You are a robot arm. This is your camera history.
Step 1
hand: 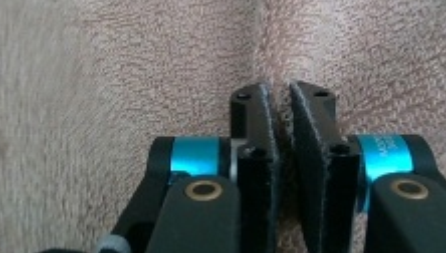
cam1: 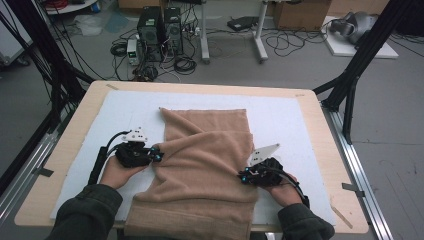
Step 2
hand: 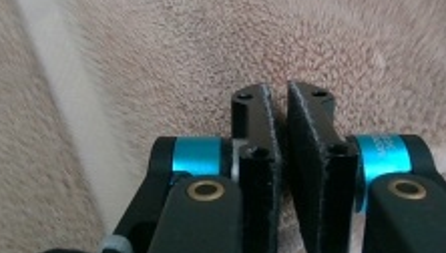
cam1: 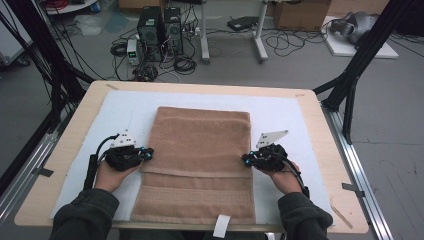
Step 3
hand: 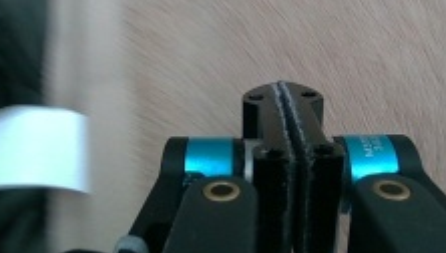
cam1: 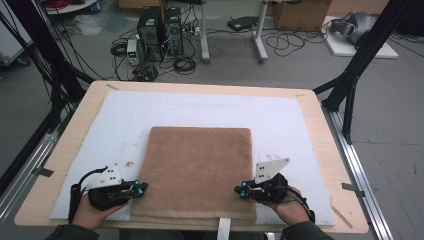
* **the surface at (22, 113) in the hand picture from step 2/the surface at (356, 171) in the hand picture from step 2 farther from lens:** surface at (22, 113) in the hand picture from step 2
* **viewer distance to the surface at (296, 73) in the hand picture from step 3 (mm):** 176
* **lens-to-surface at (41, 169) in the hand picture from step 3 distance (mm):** 162
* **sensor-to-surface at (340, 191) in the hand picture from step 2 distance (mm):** 79
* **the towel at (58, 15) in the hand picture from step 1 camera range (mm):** 154
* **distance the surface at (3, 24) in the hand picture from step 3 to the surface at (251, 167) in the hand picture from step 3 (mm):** 248
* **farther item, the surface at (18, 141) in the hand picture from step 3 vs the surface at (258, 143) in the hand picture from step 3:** surface at (18, 141) in the hand picture from step 3
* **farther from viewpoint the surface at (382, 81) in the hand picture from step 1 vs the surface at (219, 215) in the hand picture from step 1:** surface at (382, 81) in the hand picture from step 1
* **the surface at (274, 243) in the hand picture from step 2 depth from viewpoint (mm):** 84
